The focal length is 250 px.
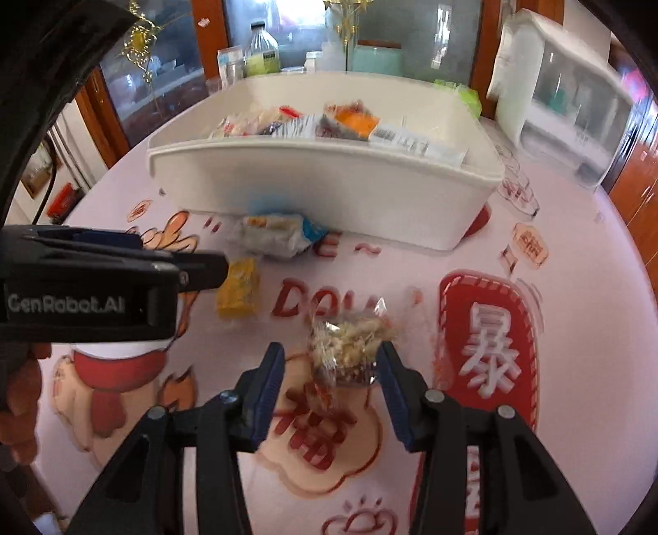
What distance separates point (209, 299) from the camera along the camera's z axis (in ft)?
0.586

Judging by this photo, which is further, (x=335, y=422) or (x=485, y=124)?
(x=485, y=124)

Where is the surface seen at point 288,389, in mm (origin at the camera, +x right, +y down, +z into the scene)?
(-26, 65, 145)

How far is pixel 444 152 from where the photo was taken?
181mm

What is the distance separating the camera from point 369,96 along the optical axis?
28.0 centimetres

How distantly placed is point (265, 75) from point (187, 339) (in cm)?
37.6

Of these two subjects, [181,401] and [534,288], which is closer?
[181,401]

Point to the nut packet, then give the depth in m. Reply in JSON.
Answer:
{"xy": [350, 346], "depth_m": 0.125}

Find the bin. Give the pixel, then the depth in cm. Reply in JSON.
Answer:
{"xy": [321, 152], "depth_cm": 13.9}

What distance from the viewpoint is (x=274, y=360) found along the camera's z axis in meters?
0.102

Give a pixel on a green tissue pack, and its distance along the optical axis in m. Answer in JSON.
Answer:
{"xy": [465, 95], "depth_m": 0.296}

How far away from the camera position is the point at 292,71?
1.279 ft

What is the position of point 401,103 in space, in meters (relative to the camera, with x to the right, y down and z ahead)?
(0.101, -0.251, 0.274)

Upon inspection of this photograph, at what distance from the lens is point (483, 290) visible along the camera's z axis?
0.177 meters

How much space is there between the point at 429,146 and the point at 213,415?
23.3 centimetres

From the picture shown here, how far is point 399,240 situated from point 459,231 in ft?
0.164

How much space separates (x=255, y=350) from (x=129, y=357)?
0.381 ft

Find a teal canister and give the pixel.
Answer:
(376, 58)

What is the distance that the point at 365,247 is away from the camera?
0.658 feet

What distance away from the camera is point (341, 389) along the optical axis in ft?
0.473

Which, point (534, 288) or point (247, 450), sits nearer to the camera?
point (247, 450)

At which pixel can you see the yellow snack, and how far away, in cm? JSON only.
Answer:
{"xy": [241, 288], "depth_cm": 16.0}
